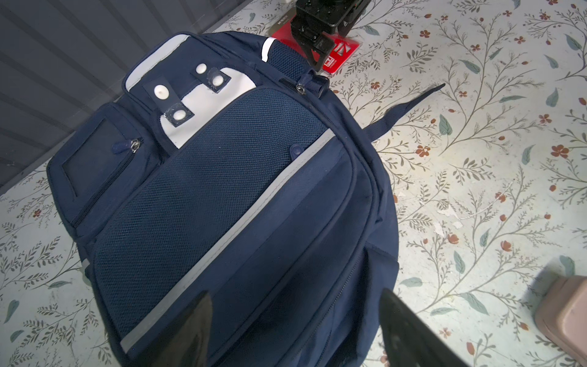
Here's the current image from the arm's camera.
The 3D distance between the spot at column 137, row 98 and the spot at column 168, row 196 comes to 0.161 m.
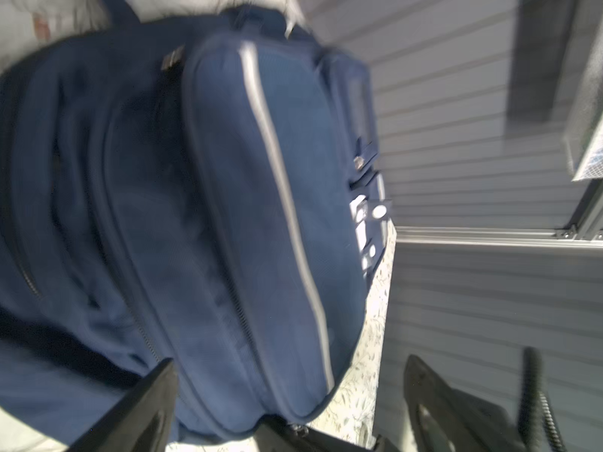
The 3D distance between the spot at column 502, row 124 and the spot at column 498, row 328 comes to 0.493 m.
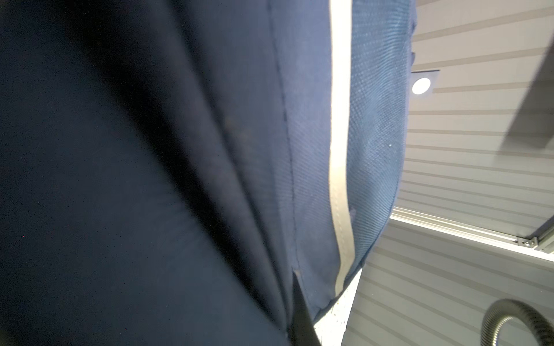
The 3D distance between the spot at column 387, row 254 and the spot at column 495, row 288 comes to 0.295 m.
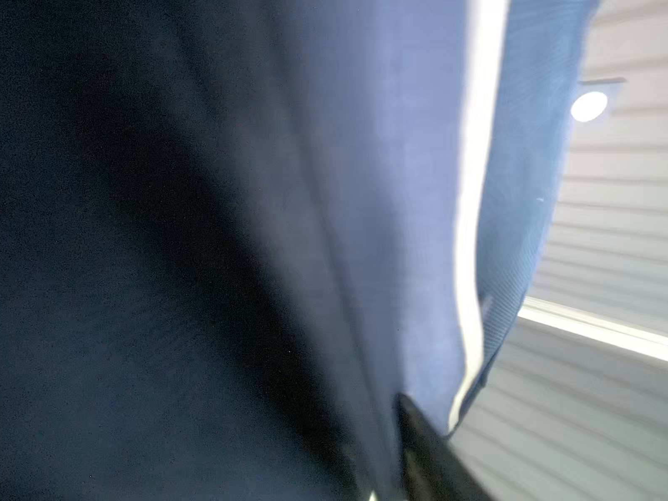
The 3D distance between the spot at column 633, row 289 and the spot at column 608, row 132 comes to 0.360 m.
